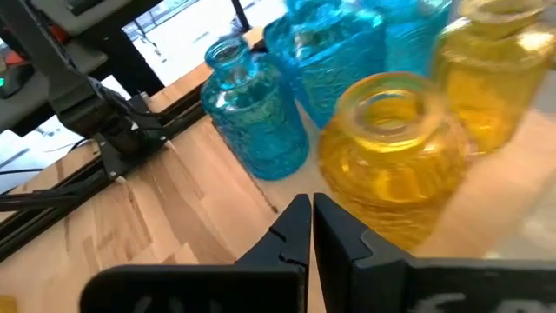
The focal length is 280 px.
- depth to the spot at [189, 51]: 268.9 cm.
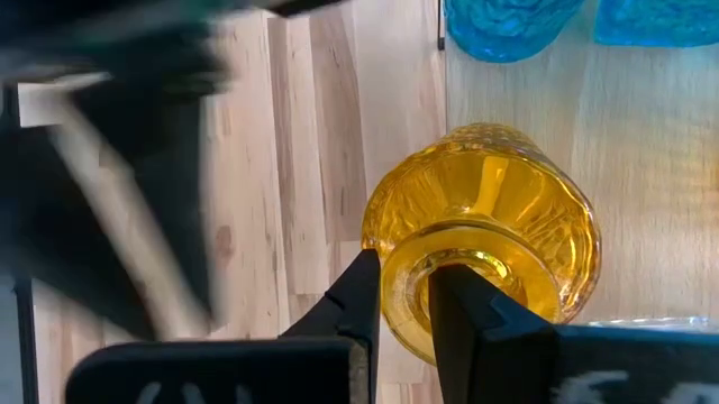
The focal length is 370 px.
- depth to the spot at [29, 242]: 8.2 cm.
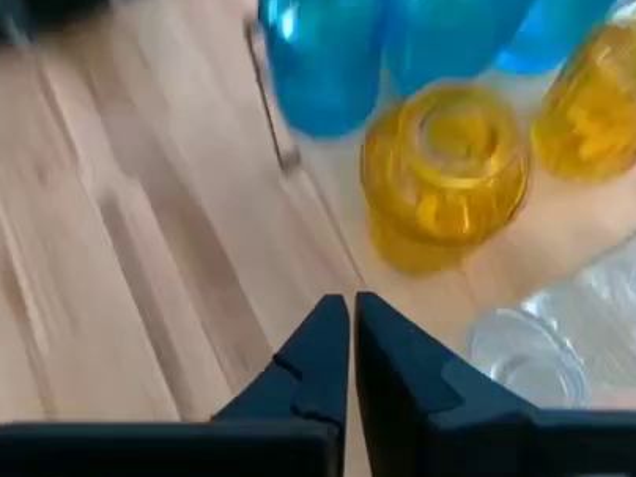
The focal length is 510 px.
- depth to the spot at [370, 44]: 24.9 cm.
